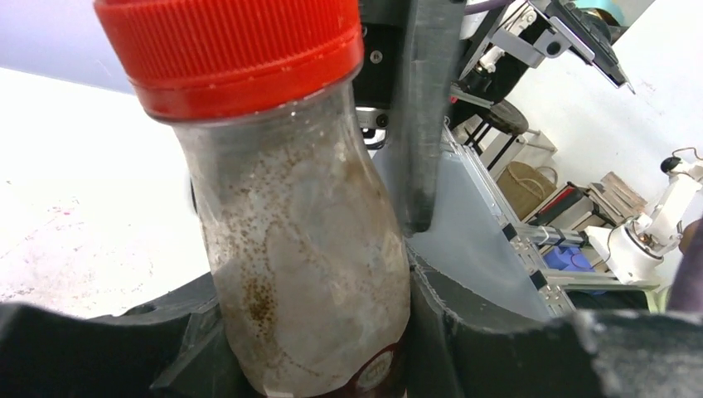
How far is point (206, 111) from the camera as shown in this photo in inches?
2.09

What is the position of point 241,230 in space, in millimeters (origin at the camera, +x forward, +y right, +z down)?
(66, -20, 5)

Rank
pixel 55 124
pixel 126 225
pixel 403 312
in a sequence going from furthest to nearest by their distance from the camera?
pixel 55 124 → pixel 126 225 → pixel 403 312

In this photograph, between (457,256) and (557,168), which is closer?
(457,256)

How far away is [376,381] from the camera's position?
0.287 ft

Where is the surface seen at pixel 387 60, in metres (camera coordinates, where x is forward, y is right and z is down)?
(0.152, 0.016, -0.060)

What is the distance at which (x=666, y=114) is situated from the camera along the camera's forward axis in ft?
6.151

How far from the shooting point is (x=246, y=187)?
6.2 cm

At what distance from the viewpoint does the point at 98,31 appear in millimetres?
556

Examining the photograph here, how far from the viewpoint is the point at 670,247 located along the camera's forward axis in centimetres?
76.2

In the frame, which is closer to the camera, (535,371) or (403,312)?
(535,371)

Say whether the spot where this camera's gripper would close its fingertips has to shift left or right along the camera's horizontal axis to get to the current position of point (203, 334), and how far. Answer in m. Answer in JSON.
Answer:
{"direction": "left", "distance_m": 0.023}

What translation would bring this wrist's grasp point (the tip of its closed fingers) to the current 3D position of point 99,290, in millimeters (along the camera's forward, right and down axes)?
(229, -261, 76)

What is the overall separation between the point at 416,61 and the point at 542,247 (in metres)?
0.839

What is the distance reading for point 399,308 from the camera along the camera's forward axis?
87 mm

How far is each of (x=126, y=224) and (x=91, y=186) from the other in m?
0.073

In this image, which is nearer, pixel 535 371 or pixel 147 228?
pixel 535 371

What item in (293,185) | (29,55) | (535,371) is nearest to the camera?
(535,371)

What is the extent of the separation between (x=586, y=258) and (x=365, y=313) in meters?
0.991

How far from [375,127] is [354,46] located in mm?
110

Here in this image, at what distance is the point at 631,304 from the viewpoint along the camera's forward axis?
780mm

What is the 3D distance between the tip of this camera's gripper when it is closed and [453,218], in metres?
0.664

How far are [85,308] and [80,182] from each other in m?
0.175

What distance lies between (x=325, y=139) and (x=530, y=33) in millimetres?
760

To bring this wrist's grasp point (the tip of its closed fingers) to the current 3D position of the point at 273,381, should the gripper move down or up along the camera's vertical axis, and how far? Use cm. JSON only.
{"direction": "down", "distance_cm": 2.2}

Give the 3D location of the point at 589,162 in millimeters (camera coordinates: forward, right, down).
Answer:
(2195, 1484, -250)

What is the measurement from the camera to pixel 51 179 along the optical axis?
43.9 cm
